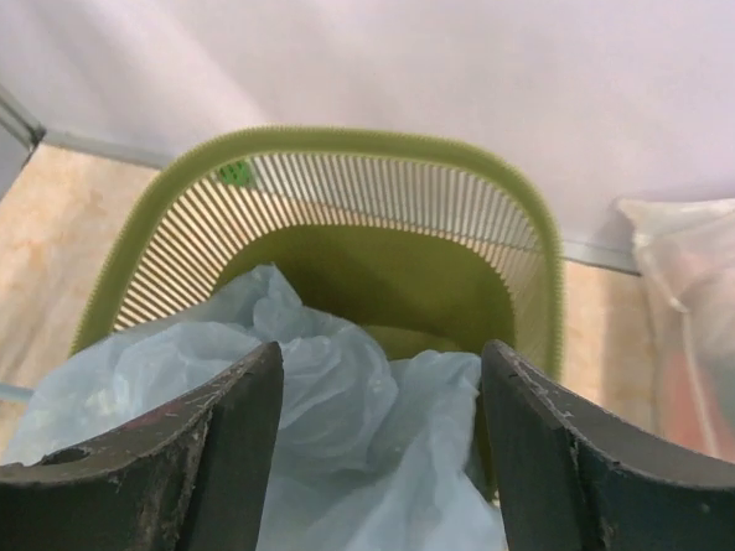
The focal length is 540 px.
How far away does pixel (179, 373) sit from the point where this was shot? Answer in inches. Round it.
Depth: 9 in.
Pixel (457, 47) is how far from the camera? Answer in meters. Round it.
Pixel (457, 47) sits about 0.44 m away.
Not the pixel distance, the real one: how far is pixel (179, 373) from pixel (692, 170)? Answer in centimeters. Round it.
46 cm or so.
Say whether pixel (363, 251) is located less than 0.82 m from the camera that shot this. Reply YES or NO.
YES
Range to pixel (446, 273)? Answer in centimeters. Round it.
I'd say 43 cm.
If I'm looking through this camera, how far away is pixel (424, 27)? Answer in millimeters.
I'd estimate 430 mm.
